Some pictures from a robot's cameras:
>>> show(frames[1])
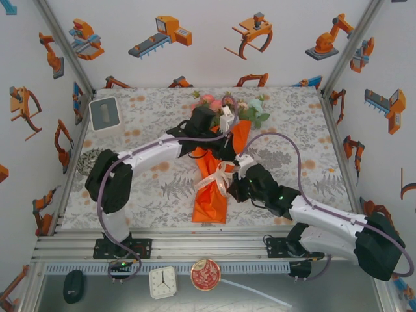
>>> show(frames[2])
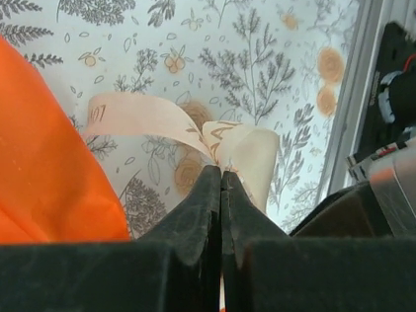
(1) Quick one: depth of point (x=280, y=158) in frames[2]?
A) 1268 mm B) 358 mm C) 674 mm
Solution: B) 358 mm
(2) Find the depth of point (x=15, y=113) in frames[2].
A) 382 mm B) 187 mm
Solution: B) 187 mm
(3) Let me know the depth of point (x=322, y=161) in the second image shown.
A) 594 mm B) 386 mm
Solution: B) 386 mm
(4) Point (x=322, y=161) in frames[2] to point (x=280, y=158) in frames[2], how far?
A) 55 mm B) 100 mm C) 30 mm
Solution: A) 55 mm
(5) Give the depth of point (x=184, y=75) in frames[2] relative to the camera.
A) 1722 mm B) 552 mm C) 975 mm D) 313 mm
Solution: D) 313 mm
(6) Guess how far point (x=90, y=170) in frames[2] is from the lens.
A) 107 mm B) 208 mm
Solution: B) 208 mm
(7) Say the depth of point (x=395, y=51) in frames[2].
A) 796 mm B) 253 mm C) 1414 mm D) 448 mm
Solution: D) 448 mm
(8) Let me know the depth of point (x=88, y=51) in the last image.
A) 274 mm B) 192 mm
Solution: A) 274 mm
